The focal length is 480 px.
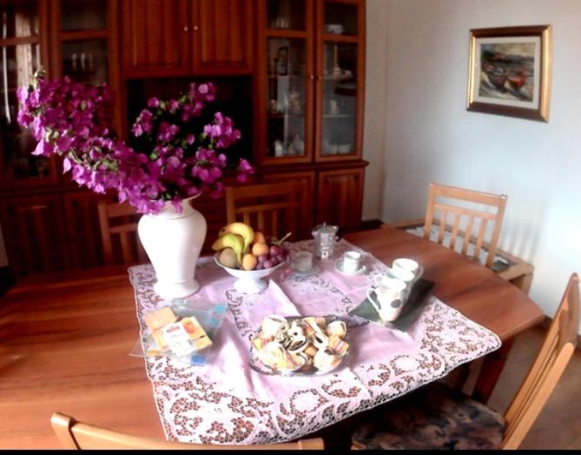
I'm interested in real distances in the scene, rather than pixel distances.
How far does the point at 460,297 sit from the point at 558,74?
1561 mm

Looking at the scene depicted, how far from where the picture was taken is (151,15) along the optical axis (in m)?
2.57

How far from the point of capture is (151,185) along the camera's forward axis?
1.30m

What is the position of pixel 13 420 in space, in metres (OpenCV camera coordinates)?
(-0.60, 0.42, 1.04)

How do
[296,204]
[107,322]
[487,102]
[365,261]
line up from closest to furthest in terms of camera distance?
[107,322] < [365,261] < [296,204] < [487,102]

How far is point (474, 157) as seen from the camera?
3049 millimetres

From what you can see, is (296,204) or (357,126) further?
(357,126)

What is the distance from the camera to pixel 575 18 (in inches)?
92.0

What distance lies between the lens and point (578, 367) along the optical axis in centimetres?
236

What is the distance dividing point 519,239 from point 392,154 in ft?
4.48

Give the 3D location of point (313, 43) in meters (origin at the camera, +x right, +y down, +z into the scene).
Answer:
(0.14, -1.13, 2.95)

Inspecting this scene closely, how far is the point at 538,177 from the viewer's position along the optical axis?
8.69 feet

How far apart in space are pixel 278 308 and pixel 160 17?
6.21 feet

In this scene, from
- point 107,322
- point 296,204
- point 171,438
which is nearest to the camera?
point 171,438

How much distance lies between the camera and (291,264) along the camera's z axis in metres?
1.74

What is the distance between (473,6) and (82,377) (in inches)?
114

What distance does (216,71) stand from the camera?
2.78 metres

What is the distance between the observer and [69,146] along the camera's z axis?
3.90 feet

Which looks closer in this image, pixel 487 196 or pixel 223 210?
pixel 487 196

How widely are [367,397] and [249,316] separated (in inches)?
17.9

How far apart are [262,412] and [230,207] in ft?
3.61

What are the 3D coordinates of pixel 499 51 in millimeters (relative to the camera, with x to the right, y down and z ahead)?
(1186, -994, 2730)

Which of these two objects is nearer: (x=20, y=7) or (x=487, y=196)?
(x=487, y=196)
